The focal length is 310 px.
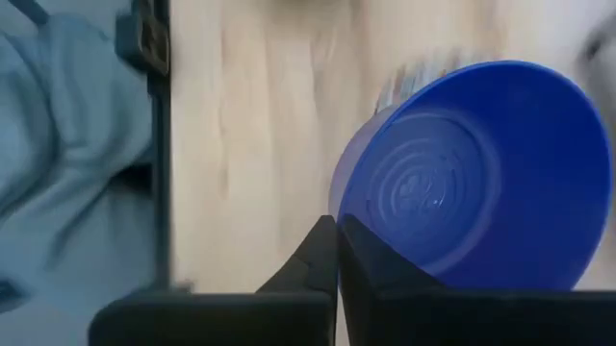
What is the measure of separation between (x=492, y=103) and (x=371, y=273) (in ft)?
0.354

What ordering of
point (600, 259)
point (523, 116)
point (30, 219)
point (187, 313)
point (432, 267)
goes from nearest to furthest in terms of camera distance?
1. point (187, 313)
2. point (523, 116)
3. point (432, 267)
4. point (600, 259)
5. point (30, 219)

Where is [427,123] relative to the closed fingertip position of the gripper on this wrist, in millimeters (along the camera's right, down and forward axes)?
(45, -42, 33)

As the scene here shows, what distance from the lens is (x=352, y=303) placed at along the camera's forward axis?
8.0 cm

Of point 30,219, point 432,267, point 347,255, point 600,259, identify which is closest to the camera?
point 347,255

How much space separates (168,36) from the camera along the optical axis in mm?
339

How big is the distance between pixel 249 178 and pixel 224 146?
0.042 m

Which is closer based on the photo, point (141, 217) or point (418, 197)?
point (418, 197)

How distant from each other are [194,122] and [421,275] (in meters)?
0.299

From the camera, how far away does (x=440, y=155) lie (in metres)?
0.149

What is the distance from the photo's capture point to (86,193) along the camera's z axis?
33.2cm

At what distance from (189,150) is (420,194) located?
0.241m

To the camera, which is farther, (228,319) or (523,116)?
(523,116)

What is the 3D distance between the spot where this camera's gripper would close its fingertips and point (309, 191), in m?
0.189

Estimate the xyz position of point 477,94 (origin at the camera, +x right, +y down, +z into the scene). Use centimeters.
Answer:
(7.3, -3.4, 13.1)

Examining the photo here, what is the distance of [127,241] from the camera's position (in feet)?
1.011

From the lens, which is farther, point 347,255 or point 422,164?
point 422,164

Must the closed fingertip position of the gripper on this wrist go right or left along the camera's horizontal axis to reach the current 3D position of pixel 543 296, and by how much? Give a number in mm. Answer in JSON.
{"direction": "right", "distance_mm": 17}

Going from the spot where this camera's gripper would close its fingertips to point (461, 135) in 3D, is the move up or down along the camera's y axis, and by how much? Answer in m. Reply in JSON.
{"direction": "up", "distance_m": 0.037}

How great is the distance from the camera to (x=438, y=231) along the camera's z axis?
157 mm

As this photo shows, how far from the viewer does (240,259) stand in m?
0.292

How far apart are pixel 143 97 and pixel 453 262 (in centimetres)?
32.7

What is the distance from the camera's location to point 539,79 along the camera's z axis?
0.116 m

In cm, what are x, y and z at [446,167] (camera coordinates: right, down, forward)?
(6.8, -0.4, 15.1)

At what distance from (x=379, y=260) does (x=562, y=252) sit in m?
0.113

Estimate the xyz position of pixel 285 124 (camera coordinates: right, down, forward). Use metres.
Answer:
(-0.020, -0.051, 0.312)

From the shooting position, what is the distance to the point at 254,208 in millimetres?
300
